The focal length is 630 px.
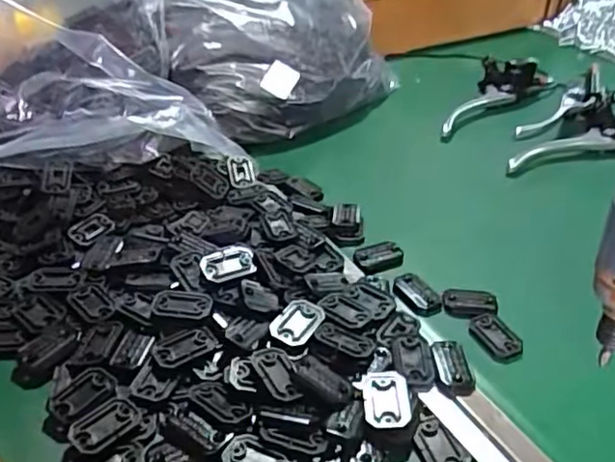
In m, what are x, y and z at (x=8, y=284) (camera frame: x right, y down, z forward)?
(-0.233, 0.042, 0.496)

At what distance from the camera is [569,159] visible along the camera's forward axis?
690mm

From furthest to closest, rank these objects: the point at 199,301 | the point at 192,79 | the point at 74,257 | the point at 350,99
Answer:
the point at 350,99
the point at 192,79
the point at 74,257
the point at 199,301

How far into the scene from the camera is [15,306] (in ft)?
1.540

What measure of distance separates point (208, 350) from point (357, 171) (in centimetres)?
34.9

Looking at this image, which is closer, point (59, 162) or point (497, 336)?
point (497, 336)

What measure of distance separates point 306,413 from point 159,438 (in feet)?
0.304

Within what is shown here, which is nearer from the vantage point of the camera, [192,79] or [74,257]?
[74,257]

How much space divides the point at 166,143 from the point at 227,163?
0.062 metres

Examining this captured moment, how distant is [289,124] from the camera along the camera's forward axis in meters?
0.704

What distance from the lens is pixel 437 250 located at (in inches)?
27.79

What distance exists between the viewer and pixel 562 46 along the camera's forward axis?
3.181 feet

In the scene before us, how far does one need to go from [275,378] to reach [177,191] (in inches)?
9.53

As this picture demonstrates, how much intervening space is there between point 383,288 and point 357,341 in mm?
62

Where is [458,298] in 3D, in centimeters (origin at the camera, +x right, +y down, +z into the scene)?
(11.9, 5.3, 49.1)

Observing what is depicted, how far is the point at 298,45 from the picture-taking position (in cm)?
70.1

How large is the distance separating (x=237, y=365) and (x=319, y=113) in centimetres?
38.0

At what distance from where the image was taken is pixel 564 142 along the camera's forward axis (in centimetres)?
69.1

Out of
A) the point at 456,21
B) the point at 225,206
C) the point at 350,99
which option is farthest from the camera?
the point at 456,21

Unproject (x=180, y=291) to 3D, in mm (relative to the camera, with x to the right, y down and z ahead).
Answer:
(-94, 45, 467)

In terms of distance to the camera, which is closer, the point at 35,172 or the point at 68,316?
the point at 68,316

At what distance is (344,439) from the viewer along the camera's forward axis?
38.1 centimetres

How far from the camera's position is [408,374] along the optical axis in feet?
1.389
